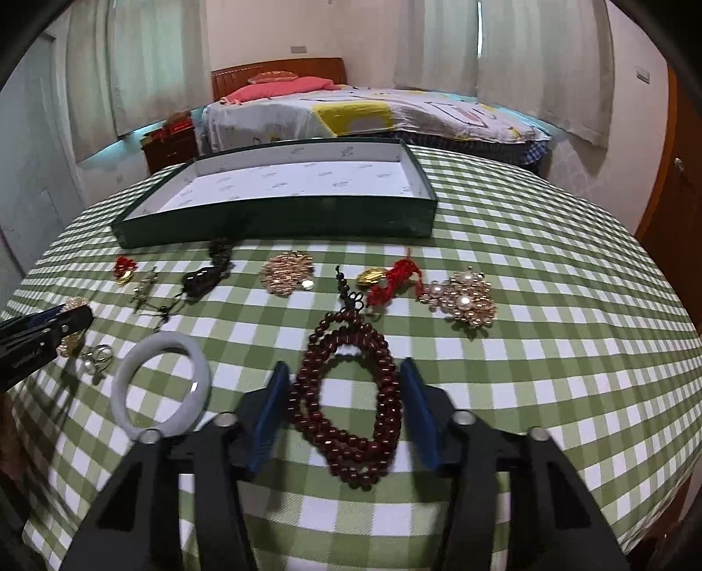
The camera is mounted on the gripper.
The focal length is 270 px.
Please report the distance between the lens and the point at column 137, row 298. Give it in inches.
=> Close to 6.6 in.
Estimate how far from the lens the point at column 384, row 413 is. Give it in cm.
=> 10.5 cm from the camera.
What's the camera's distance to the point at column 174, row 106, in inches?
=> 58.2 in from the camera.
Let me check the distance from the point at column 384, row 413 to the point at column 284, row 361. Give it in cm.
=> Around 5.7 cm, point to point.
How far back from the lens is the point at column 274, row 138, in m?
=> Its depth is about 0.675 m.
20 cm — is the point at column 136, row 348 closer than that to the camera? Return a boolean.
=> true
